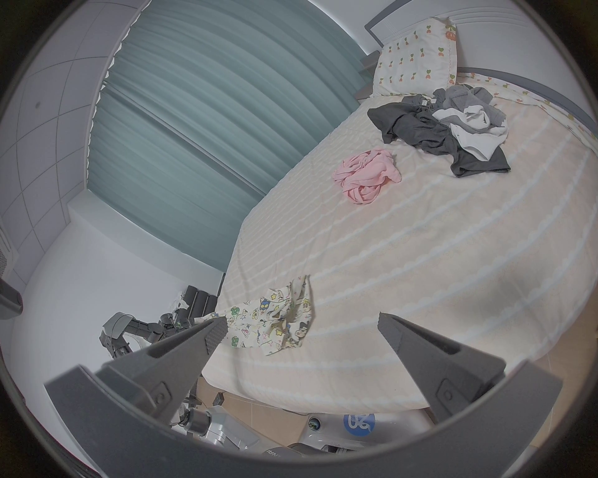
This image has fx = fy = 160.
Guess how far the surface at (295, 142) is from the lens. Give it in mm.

approx. 1381 mm

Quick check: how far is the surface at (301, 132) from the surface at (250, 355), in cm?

approx. 163.7 cm

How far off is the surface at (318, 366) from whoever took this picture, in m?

approx. 0.302 m

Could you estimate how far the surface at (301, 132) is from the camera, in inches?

approx. 51.9 in

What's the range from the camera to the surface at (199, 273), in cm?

approx. 231.0 cm

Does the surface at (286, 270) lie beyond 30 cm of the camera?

yes

